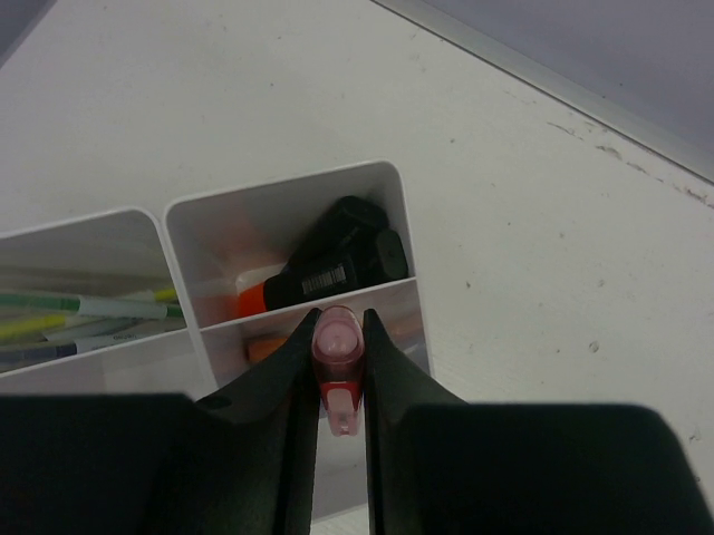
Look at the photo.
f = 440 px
The picture puts the point at x=687, y=38 at a depth of 289 millimeters.
Out of the point at x=682, y=114 and the point at x=52, y=331, closest to the camera is the point at x=52, y=331.
The point at x=626, y=148 appears at a camera distance of 335 millimeters.
From the viewpoint of this photo, the point at x=184, y=40 is 327 millimeters away.
In the real scene, the point at x=451, y=165 and the point at x=52, y=331 are separated by 263 millimeters, point to point.
